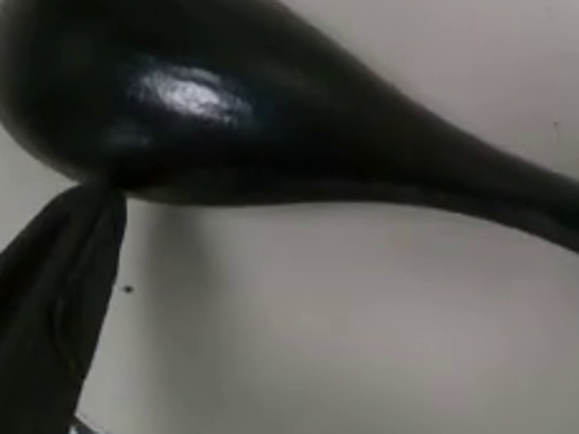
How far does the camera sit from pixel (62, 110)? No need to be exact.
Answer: Roughly 13 centimetres.
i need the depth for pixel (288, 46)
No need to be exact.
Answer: Roughly 13 centimetres.
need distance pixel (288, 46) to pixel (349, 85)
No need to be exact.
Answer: Roughly 1 centimetre.
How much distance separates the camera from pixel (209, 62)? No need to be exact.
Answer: Roughly 13 centimetres.
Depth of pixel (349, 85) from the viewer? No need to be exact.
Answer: Roughly 13 centimetres.
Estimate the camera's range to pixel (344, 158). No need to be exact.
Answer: Roughly 13 centimetres.
